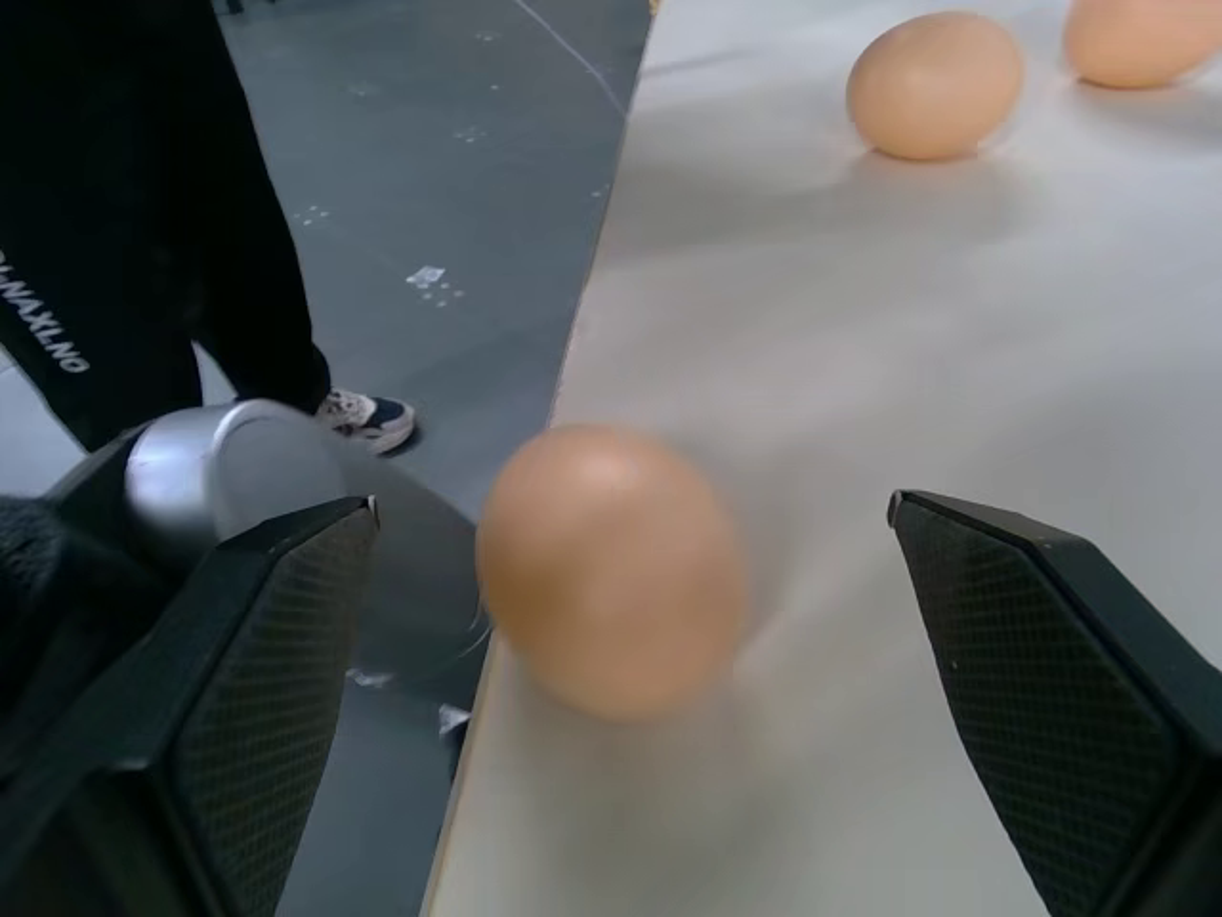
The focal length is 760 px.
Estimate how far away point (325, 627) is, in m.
0.09
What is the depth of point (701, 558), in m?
0.12
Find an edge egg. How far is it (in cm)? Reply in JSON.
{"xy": [611, 572], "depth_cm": 11.9}
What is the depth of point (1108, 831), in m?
0.06
